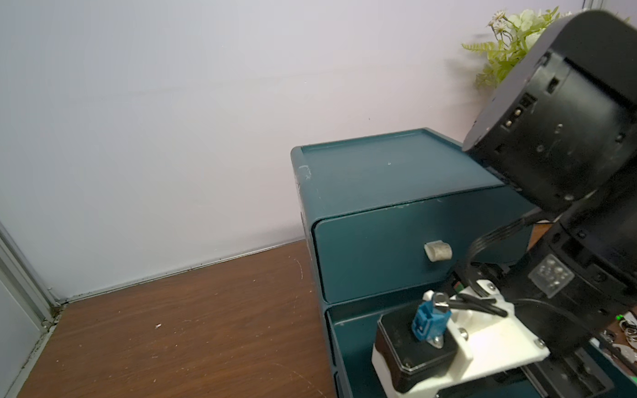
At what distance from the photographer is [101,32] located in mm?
495

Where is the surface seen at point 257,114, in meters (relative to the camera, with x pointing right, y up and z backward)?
(-0.105, 0.135, -0.584)

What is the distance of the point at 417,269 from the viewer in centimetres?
24.3

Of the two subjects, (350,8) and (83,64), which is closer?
(83,64)

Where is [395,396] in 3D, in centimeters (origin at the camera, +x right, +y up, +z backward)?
(3.9, -9.3, -14.1)

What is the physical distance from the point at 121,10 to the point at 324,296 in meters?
0.484

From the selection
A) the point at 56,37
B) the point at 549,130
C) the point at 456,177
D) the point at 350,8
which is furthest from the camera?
the point at 350,8

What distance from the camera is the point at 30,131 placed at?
51.3 cm

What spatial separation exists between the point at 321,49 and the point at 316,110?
0.095m

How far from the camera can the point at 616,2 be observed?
25.20 inches

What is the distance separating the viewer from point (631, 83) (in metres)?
0.117

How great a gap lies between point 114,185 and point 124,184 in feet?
0.049

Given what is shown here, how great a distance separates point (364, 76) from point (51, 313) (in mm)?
677

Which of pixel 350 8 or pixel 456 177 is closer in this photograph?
pixel 456 177

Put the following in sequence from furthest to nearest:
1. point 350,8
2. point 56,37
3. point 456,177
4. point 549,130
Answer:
point 350,8 → point 56,37 → point 456,177 → point 549,130

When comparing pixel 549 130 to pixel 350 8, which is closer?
pixel 549 130

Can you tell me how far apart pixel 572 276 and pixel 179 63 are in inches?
22.12

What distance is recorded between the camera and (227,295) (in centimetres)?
51.1

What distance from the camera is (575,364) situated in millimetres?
160

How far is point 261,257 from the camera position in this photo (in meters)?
0.599

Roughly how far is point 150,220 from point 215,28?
0.325 meters

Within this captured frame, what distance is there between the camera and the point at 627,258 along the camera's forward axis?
0.129 m

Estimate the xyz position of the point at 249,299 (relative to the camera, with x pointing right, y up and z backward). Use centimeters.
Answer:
(-11.0, -15.4, -49.4)
